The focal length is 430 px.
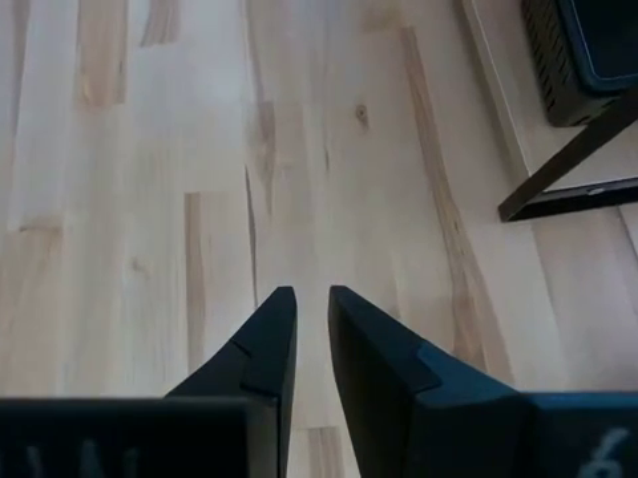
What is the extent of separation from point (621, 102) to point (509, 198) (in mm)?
102

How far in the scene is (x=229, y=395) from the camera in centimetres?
5.8

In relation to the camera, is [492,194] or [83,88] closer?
[492,194]

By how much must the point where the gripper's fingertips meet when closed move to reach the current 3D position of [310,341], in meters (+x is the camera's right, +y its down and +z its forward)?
(-0.006, 0.045, 0.156)

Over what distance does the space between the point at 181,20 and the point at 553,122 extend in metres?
0.280

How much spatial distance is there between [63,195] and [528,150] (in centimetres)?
30.5

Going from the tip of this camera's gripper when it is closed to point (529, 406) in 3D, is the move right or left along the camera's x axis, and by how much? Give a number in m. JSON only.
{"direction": "right", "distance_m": 0.018}

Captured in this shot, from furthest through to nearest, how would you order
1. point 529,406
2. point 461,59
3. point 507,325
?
point 461,59
point 507,325
point 529,406

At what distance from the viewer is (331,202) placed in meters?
0.292

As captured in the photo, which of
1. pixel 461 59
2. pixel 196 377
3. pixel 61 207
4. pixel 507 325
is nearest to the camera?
pixel 196 377

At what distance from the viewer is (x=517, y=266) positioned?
27.8cm

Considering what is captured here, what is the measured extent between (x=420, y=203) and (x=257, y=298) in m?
0.123

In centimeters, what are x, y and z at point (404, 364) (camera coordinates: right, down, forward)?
(1.3, 2.0, 6.9)

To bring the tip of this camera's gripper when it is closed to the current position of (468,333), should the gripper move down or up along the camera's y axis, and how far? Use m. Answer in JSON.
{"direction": "down", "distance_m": 0.038}

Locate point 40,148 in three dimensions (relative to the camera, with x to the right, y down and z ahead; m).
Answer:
(-0.211, -0.069, 0.308)

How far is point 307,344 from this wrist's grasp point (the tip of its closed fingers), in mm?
162

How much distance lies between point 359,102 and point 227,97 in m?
0.097

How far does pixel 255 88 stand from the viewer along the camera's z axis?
0.319 metres

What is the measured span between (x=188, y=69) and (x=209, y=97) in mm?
32

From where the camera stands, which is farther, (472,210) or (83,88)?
(83,88)

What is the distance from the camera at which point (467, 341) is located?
26.5 centimetres

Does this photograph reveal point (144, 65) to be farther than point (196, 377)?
Yes

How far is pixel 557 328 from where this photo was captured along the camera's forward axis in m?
0.267

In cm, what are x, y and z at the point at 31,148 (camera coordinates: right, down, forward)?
(-21.9, -6.9, 30.8)

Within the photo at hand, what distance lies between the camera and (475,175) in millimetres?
296

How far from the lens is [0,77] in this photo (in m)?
0.328

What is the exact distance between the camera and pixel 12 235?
0.288m
